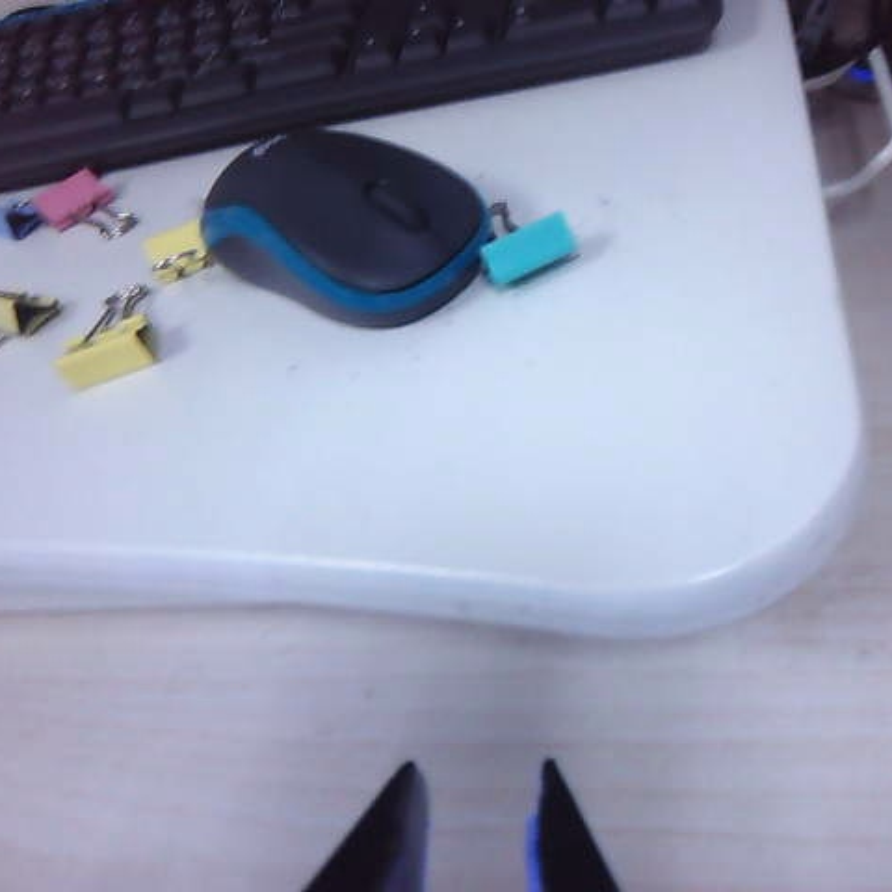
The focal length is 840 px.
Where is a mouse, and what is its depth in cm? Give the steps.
Location: (350, 223)
Edges: (311, 307), (382, 141)
Size in pixels = sqrt((382 - 311)^2 + (307 - 141)^2) = 181 px
Physical size ≈ 5.5 cm
Distance = focal length * physical size / size in pixels = 840 * 5.5 / 181 = 25.5 cm
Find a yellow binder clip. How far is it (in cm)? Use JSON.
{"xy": [118, 344], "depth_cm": 24.9}
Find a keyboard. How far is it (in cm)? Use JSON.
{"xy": [101, 84], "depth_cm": 37.2}
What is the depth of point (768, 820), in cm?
18.5
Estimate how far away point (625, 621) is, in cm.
16.9
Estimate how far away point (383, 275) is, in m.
0.231
